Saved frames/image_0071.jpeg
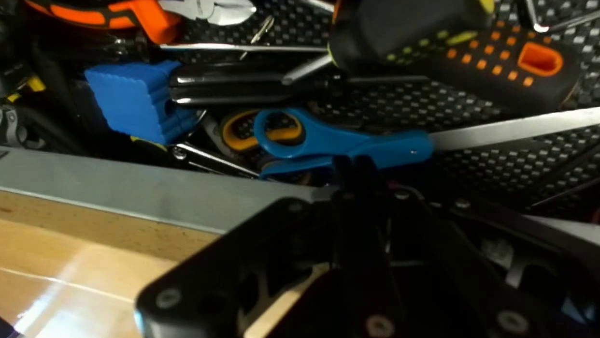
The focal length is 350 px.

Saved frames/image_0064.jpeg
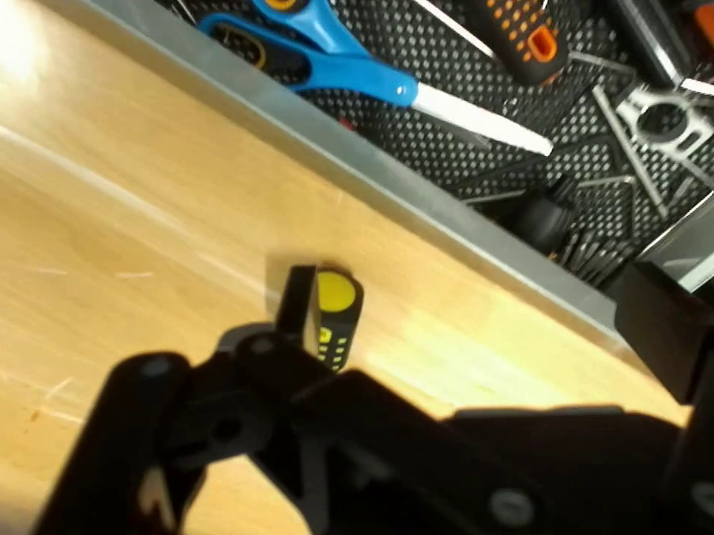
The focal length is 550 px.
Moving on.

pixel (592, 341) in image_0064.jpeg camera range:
0.239 m
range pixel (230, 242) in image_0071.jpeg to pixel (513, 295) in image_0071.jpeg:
0.069 m
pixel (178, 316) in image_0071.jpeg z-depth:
0.075 m
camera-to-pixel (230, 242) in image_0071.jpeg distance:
0.099 m
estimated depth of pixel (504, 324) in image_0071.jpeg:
0.066 m
